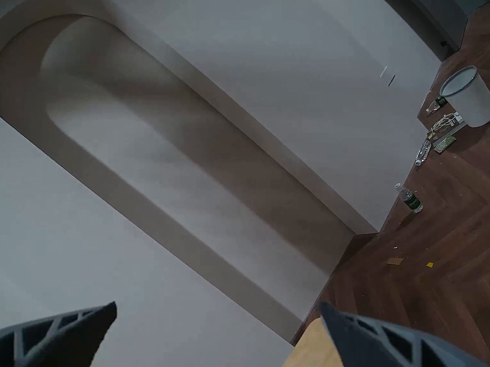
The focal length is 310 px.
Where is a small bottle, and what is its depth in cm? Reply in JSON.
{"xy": [406, 195], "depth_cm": 152.1}
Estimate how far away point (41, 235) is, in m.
1.221
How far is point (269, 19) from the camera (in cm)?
164.3
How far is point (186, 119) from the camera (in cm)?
164.9
